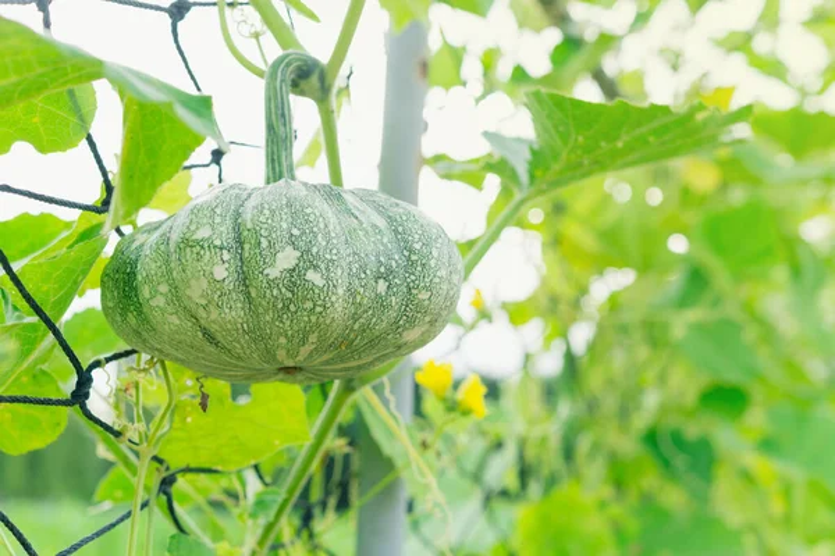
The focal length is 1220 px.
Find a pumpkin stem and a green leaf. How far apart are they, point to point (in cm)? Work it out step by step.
Pumpkin stem: at (279, 106), depth ≈ 65.9 cm
Green leaf: at (615, 136), depth ≈ 80.3 cm
Offset in the image plane ≈ 20.6 cm
Depth offset = 80.3 − 65.9 = 14.4 cm
Total distance = √(offset in the image plane² + depth offset²) = √(20.6² + 14.4²) = 25.1 cm
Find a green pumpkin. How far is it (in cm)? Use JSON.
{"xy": [283, 278], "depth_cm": 59.8}
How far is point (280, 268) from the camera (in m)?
0.598
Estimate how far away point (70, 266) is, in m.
0.627
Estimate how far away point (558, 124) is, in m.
0.795
